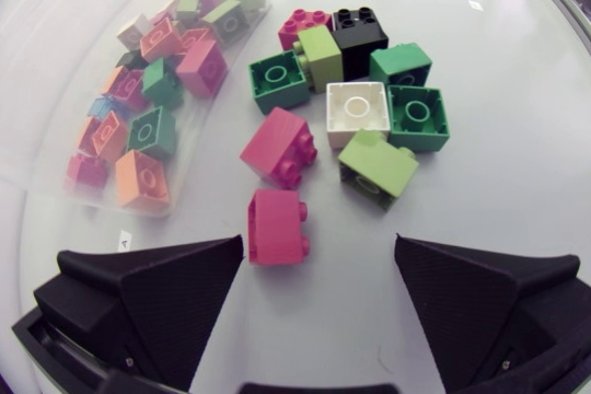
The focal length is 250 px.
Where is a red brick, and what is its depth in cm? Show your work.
Position in the image: (276, 227)
Endpoints: (278, 189), (278, 264)
Size in the image = 264 - 189 = 75 px
Real size: about 3.0 cm
Distance from the camera = focal length * real size / size in the image = 250 * 3.0 / 75 = 10.0 cm
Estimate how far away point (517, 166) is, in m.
0.12
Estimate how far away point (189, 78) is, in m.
0.13
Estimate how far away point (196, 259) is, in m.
0.07
